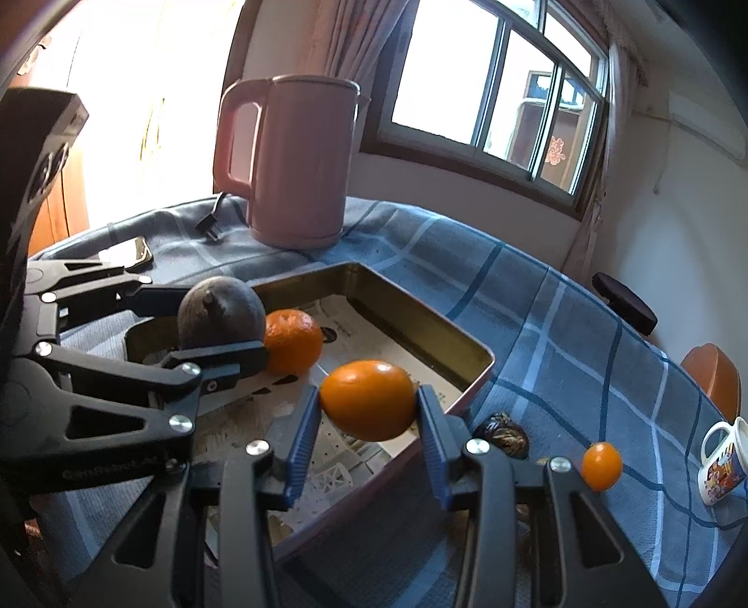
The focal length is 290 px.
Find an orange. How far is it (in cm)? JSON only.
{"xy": [367, 400], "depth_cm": 10.3}
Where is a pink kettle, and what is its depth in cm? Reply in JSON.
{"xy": [294, 191], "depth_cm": 31.7}
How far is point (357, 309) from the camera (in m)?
0.262
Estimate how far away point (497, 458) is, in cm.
6.8
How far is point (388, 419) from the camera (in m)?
0.103
